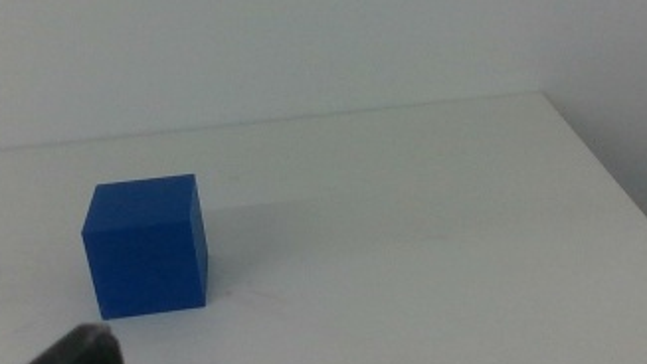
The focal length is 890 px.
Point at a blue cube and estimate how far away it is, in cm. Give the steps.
Position in the image: (145, 246)
Edges: (136, 180), (153, 313)
Size in pixels = sqrt((153 - 136)**2 + (313 - 180)**2) = 134 px
Real size ~ 6.9 cm
Distance from the camera = focal length * real size / size in pixels = 890 * 6.9 / 134 = 45.8 cm
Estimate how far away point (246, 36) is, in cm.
64.3
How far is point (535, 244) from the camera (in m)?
0.48
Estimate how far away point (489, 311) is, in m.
0.43
